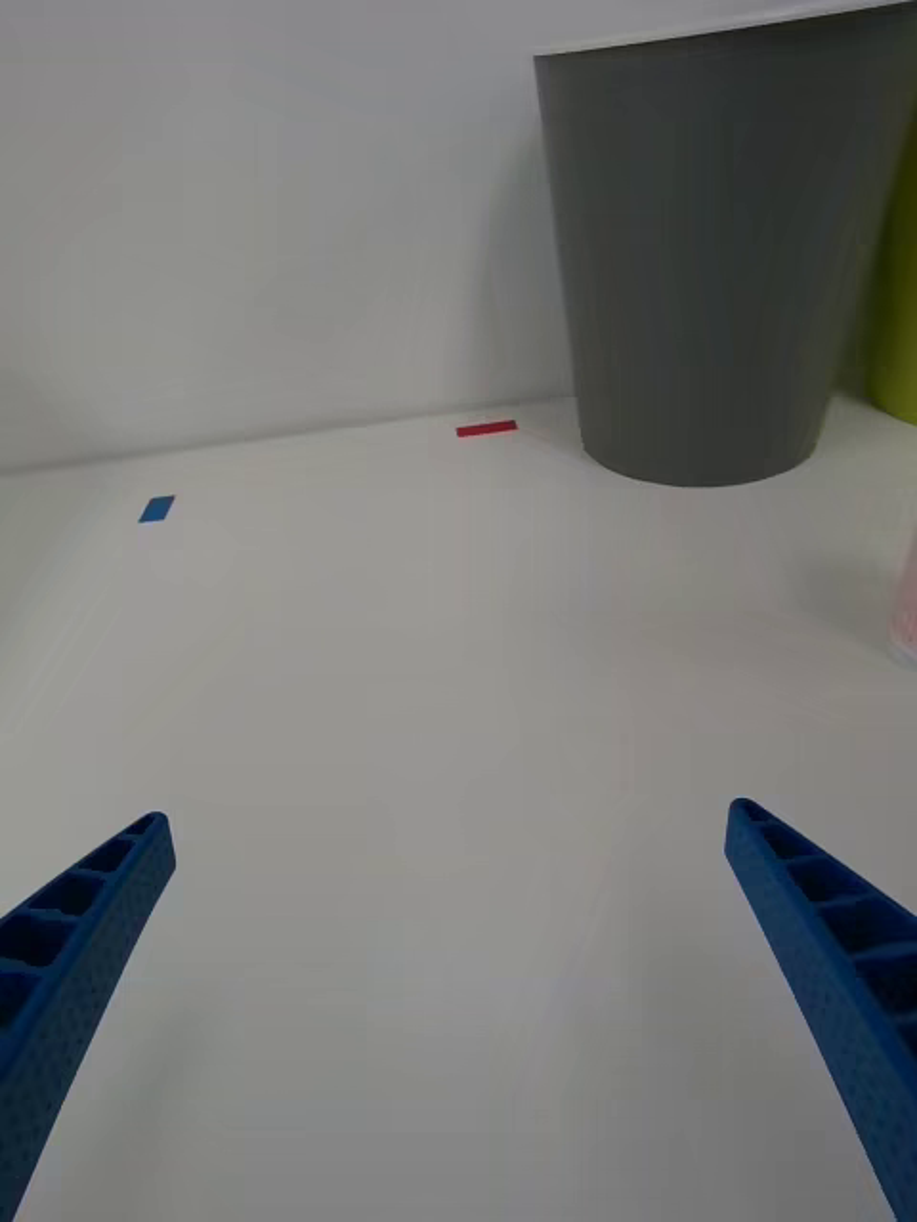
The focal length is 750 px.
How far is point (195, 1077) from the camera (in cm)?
20.8
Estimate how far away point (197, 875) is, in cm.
26.7
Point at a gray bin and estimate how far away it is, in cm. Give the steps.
Pixel: (711, 249)
Opposite edges: (724, 29), (779, 472)
Size in the image = √((779 - 724)² + (472 - 29)²) = 446 px
Physical size ≈ 23.3 cm
Depth = focal length · physical size / size in the image = 750 · 23.3 / 446 = 39.2 cm
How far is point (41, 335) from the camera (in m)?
0.547
